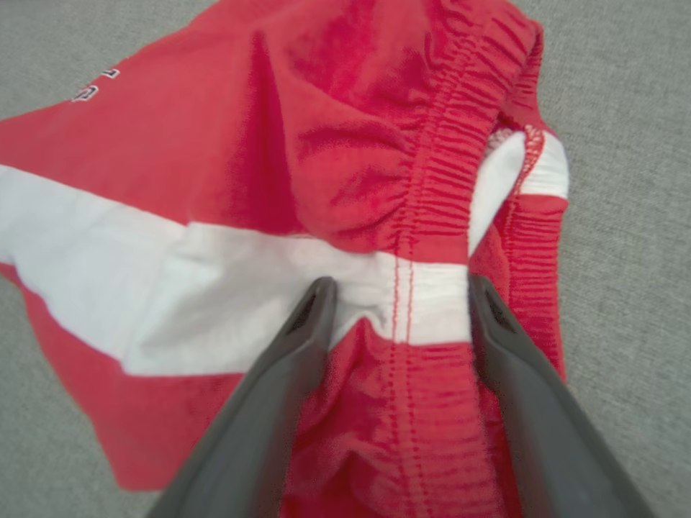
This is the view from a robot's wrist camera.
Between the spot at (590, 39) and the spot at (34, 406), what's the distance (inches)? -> Around 10.8 inches.
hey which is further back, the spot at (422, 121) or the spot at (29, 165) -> That would be the spot at (29, 165).
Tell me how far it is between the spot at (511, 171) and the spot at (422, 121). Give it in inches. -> That's roughly 1.2 inches.
